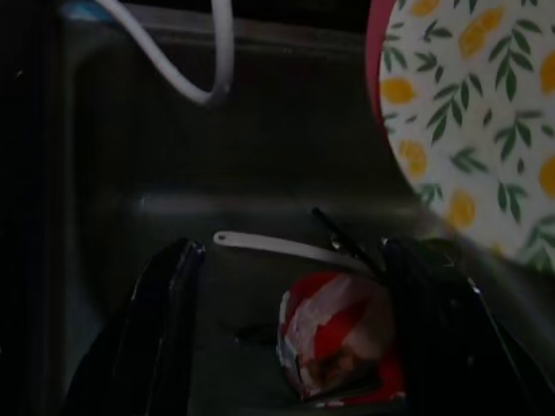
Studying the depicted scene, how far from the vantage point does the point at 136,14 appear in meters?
0.457

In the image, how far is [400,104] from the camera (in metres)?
0.280

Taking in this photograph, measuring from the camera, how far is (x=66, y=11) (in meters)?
0.425

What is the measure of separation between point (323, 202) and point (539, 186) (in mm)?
428

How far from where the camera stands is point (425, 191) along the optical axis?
0.893ft

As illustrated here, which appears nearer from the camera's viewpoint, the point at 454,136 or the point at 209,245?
the point at 454,136

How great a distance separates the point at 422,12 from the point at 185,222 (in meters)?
0.373

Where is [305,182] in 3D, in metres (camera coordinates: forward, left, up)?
(0.649, -0.033, 0.030)

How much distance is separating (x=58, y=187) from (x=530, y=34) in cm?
23.2

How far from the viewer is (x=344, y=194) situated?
2.222ft

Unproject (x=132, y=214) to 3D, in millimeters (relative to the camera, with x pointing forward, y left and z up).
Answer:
(553, 148, -7)

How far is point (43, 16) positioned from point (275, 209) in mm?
334

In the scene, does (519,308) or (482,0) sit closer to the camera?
(482,0)

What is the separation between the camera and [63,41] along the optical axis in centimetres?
40.0

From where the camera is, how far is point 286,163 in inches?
24.40

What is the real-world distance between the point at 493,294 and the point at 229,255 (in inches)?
11.10

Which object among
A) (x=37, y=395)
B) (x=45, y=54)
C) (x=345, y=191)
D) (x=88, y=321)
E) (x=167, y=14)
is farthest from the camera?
(x=345, y=191)

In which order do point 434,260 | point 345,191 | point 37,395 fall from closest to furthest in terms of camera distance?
point 434,260 < point 37,395 < point 345,191

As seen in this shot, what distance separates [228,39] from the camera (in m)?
0.328

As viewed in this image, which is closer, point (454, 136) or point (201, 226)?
point (454, 136)

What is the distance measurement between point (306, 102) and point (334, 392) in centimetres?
28.3

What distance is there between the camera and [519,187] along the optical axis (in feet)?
0.815

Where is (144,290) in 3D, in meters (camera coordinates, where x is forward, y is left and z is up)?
(0.087, 0.021, -0.013)
